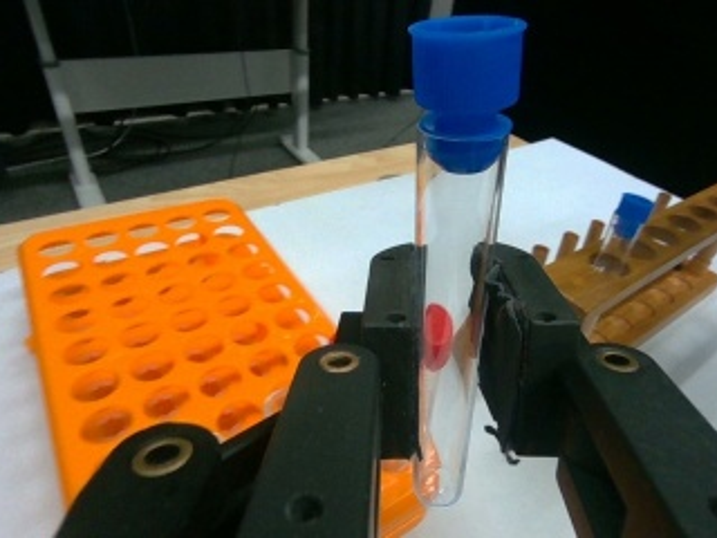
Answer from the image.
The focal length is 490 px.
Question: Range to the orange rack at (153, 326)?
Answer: Around 9.7 in.

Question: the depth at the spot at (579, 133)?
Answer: It's roughly 46.3 in from the lens.

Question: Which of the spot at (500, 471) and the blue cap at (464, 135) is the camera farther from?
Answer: The spot at (500, 471), by depth.

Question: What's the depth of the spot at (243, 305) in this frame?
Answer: That's 10.4 in.

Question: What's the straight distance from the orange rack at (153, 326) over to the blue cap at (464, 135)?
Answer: Close to 8.7 in.

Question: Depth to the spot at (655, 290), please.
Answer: I'd estimate 13.8 in.

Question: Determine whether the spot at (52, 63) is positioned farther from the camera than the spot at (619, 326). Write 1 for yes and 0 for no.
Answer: 1

